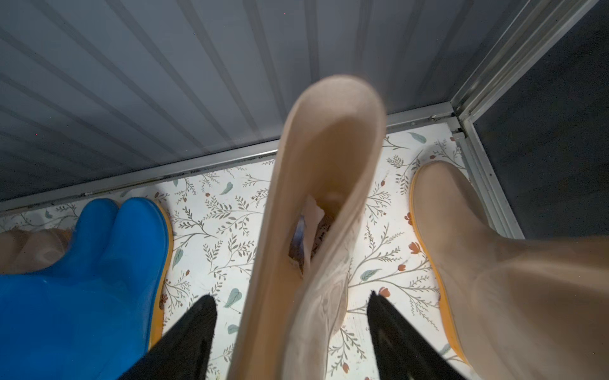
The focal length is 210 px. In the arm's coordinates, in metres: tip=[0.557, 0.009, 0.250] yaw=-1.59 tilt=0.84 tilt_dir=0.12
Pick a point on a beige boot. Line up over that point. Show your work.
Beige boot: pixel (525, 292)
Spot straight below the gripper: (320, 285)
Error right in the image: about 0.167 m
Error up in the image: about 0.003 m
Image right, in the arm's axes = (cos(yaw), sin(yaw)) = (cos(-1.59), sin(-1.59)) = (-0.019, -1.000)
Image up, in the arm's axes = (-sin(yaw), cos(yaw)) = (1.000, -0.019)
Move = error right * image right + error up * image up = 0.167 * (-0.019, -1.000) + 0.003 * (1.000, -0.019) = (0.000, -0.167) m
Target = tip + move = (0.557, 0.009) + (0.000, -0.167) = (0.557, -0.158) m
Length of the move = sqrt(0.000^2 + (-0.167)^2) = 0.167 m
Lined up before moving (within 0.02 m)? 0.167 >= 0.02, so no
